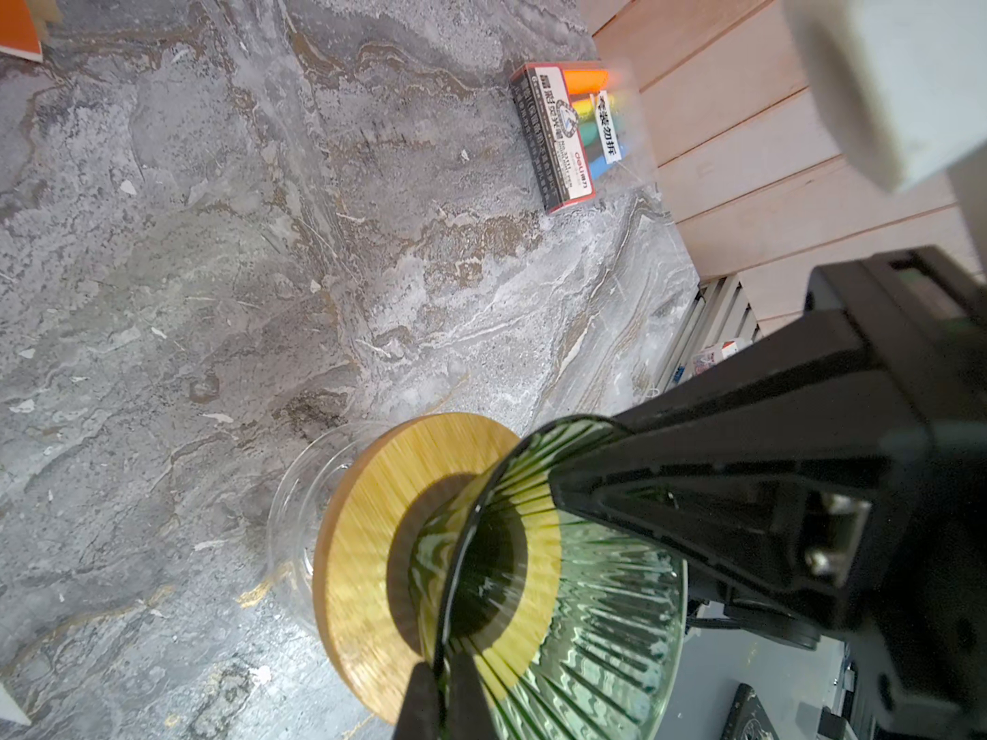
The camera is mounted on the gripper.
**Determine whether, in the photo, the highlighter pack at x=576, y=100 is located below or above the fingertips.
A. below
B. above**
B

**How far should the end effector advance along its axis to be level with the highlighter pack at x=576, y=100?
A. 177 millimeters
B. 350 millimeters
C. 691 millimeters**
B

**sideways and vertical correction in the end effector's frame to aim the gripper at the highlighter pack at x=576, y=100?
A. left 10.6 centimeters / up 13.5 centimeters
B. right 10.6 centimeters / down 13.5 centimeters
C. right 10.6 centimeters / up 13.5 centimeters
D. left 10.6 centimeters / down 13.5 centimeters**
C

